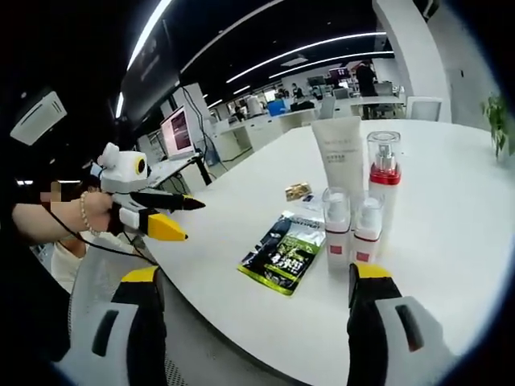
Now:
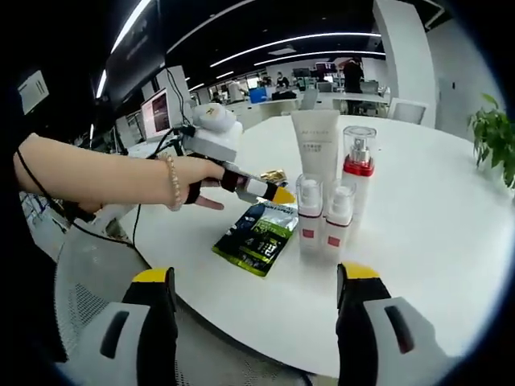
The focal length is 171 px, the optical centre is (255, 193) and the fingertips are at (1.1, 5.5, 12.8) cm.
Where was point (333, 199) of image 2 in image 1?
[361, 213]
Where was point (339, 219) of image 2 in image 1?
[367, 233]
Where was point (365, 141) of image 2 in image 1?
[390, 146]
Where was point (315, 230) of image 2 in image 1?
[343, 245]
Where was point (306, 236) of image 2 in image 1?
[333, 252]
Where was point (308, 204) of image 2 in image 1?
[335, 220]
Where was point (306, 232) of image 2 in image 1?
[333, 247]
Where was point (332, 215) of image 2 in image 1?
[361, 230]
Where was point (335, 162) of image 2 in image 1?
[360, 173]
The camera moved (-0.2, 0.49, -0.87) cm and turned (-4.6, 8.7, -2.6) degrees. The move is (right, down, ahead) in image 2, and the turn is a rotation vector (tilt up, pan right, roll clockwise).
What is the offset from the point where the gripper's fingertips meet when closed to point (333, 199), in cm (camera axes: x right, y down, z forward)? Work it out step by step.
Match in image 1: (361, 213)
Lens distortion: too large to triangulate
Depth by eye ≈ 16.1 cm
Right of the camera ≈ 8.0 cm
Down from the camera ≈ 0.6 cm
From the fingertips = (right, down, depth) − fingertips = (8.0, 0.6, 16.1) − (1.1, 5.5, 12.8) = (6.9, -4.9, 3.3) cm
Is that point where the fingertips would close? no
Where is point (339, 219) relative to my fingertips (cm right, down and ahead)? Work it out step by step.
Match in image 1: (367, 233)
Lens distortion: too large to triangulate
Depth by eye ≈ 16.3 cm
Right of the camera ≈ 8.8 cm
Down from the camera ≈ 2.7 cm
From the fingertips = (right, down, depth) − fingertips = (8.8, 2.7, 16.3) − (1.1, 5.5, 12.8) = (7.7, -2.8, 3.5) cm
Is that point where the fingertips would close? no
